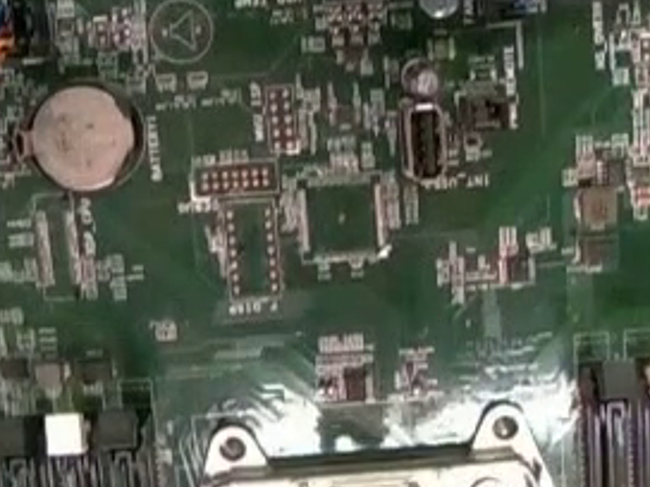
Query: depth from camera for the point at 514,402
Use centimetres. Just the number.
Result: 19.8
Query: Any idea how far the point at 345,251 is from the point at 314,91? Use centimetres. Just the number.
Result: 3.3
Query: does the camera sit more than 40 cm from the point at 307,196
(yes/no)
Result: no
